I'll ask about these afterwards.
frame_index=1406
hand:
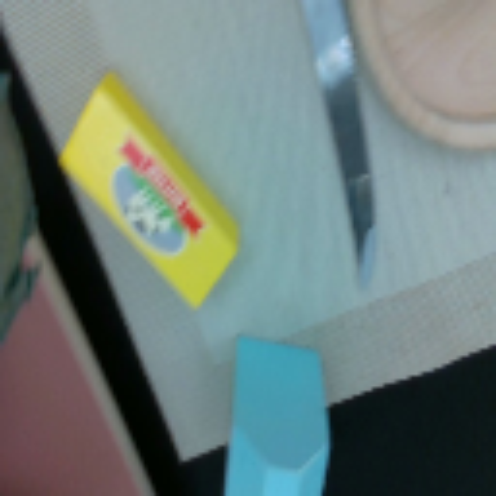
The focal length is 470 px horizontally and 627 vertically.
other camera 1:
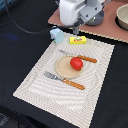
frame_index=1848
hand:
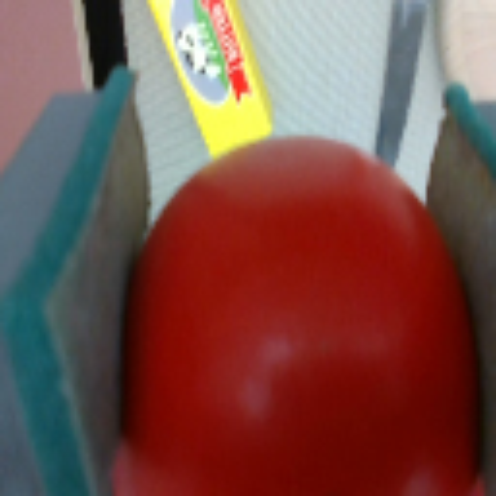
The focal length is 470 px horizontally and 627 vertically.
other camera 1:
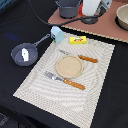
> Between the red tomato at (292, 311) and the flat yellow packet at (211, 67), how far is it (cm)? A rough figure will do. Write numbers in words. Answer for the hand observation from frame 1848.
Twenty centimetres
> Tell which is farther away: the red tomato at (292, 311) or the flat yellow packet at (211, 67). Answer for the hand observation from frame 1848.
The flat yellow packet
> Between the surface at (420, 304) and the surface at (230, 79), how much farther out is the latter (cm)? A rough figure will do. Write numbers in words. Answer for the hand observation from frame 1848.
Eighteen centimetres
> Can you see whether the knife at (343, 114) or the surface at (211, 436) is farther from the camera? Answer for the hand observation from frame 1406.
The surface at (211, 436)
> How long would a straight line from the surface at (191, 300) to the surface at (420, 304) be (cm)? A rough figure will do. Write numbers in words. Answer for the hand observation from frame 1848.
Three centimetres
